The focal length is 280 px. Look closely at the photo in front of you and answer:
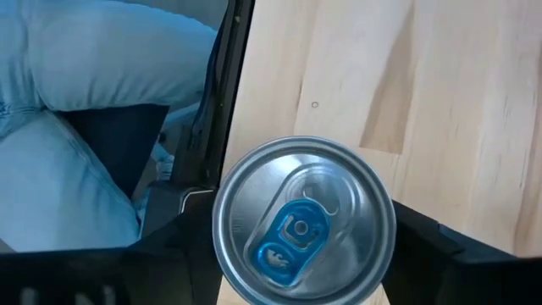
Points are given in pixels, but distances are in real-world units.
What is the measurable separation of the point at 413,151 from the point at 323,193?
0.498ft

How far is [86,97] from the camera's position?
575 millimetres

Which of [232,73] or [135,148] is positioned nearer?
[232,73]

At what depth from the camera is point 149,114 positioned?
663mm

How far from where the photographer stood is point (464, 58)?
0.195m

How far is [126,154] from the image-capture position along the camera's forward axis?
63.3 cm

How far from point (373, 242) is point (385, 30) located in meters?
0.184

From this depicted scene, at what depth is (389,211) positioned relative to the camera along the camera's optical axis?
7.3cm

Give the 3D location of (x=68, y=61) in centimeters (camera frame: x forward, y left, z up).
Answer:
(52.2, 39.9, 17.7)

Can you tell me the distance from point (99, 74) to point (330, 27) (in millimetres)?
528

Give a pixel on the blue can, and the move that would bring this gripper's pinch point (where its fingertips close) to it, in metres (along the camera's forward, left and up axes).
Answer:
[302, 221], offset (-0.036, 0.003, 0.000)

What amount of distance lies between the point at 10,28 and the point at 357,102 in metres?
0.644

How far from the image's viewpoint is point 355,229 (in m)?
0.073

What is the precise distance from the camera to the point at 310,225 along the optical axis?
0.073 metres

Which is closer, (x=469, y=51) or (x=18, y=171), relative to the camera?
(x=469, y=51)

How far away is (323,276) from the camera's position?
0.073 meters

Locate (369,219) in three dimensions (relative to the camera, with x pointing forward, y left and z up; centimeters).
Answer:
(7.3, -2.5, -1.8)

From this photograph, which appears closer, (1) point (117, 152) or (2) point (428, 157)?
(2) point (428, 157)
